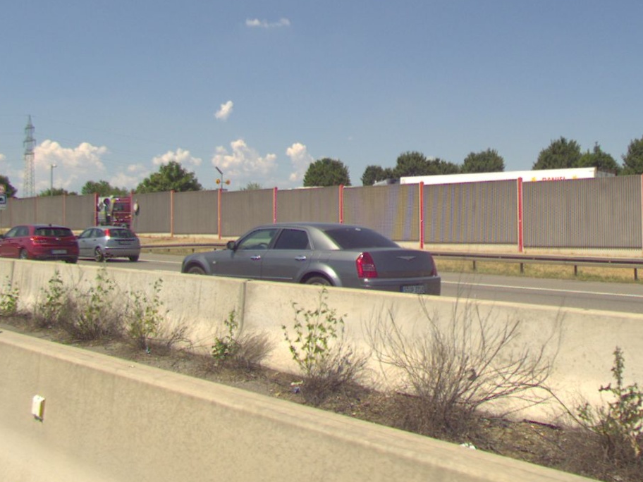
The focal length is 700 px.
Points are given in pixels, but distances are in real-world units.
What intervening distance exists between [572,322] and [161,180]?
236ft

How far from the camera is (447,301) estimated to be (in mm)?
8783

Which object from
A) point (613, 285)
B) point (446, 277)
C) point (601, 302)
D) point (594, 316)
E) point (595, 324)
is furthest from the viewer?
point (613, 285)

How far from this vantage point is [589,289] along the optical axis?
1862cm

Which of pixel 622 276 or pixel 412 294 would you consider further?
pixel 622 276

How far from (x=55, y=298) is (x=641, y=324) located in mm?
8622

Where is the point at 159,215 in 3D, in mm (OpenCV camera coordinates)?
(-12215, -1956, 55241)

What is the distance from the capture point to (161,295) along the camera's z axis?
841 centimetres

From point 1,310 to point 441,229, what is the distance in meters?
27.4

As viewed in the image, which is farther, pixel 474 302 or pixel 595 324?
pixel 595 324

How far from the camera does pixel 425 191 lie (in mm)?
36599

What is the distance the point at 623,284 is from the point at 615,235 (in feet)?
31.3

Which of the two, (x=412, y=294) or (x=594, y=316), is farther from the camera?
(x=594, y=316)

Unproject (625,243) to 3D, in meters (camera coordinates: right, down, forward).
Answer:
(12.95, 0.13, 28.93)

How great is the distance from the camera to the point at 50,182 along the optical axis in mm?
69938

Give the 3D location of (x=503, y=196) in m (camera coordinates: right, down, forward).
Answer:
(8.78, -2.05, 33.25)

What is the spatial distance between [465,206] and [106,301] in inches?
1085

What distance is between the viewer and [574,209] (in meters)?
30.5

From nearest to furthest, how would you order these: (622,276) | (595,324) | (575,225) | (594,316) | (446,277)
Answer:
(446,277)
(595,324)
(594,316)
(622,276)
(575,225)

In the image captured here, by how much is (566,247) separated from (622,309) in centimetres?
1843

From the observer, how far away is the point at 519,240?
3272 cm

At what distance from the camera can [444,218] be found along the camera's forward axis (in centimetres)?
3586

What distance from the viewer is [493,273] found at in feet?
32.2
